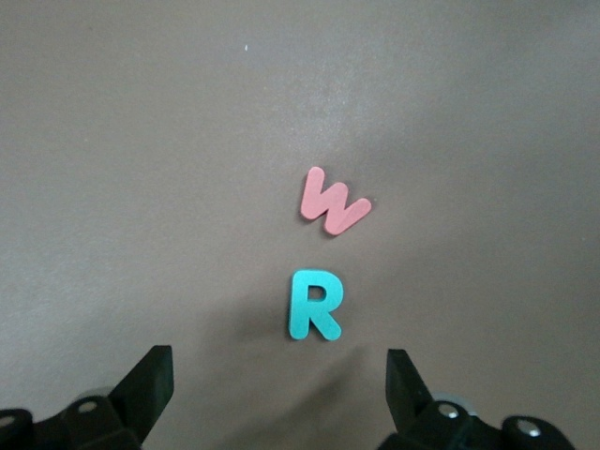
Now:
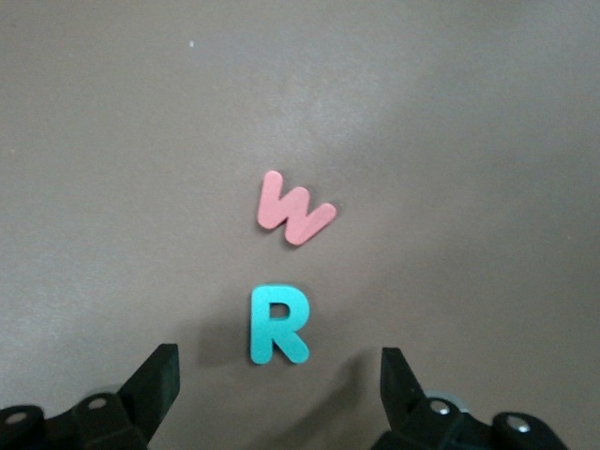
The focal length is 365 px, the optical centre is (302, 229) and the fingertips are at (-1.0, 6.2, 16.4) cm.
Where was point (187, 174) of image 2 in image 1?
[236, 168]
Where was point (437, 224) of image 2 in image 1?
[461, 221]
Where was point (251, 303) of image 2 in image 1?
[292, 285]
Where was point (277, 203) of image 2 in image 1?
[319, 197]
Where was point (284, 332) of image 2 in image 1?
[320, 312]
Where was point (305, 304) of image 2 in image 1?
[339, 288]
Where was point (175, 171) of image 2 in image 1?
[227, 164]
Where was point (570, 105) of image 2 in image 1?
[592, 115]
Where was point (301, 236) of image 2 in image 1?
[339, 227]
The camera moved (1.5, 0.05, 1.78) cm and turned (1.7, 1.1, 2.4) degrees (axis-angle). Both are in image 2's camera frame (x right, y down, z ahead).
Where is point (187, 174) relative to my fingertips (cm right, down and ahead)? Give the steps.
Same point in image 1: (236, 168)
Lens distortion: small
Without the rotation = (236, 168) rotated by (-1.7, -1.1, -2.4) degrees = (227, 182)
Shift in x = 227 - 187 = 40 px
Pixels from centre = 227 - 302 = -75 px
Depth = (focal length * move right - pixels from centre * move ahead) / shift = (365 * 1.5 - (-75) * 1.78) / 40 = (547.5 - (-133.5)) / 40 = 681 / 40 = 17.0 cm
Right of the camera = (x - centre x) * depth / focal length = (187 - 302) * 17.0 / 365 = -5.4 cm
Down from the camera = (y - centre y) * depth / focal length = (174 - 229) * 17.0 / 365 = -2.6 cm
From the fingertips = (right, down, depth) - fingertips = (-5.4, -2.6, 17.0) - (-1.0, 6.2, 16.4) = (-4.4, -8.8, 0.6) cm
Would the fingertips close on that exact spot? no
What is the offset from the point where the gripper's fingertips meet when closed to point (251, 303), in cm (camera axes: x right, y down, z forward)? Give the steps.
Same point in image 1: (292, 285)
Lens distortion: small
Without the rotation = (292, 285) rotated by (-1.7, -1.1, -2.4) degrees = (288, 297)
Shift in x = 288 - 251 = 37 px
Pixels from centre = 288 - 302 = -14 px
Depth = (focal length * move right - pixels from centre * move ahead) / shift = (365 * 1.5 - (-14) * 1.78) / 37 = (547.5 - (-24.92)) / 37 = 572.42 / 37 = 15.5 cm
Right of the camera = (x - centre x) * depth / focal length = (251 - 302) * 15.5 / 365 = -2.2 cm
Down from the camera = (y - centre y) * depth / focal length = (303 - 229) * 15.5 / 365 = 3.1 cm
From the fingertips = (right, down, depth) - fingertips = (-2.2, 3.1, 15.5) - (-1.0, 6.2, 16.4) = (-1.2, -3.1, -0.9) cm
Would the fingertips close on that exact spot? no
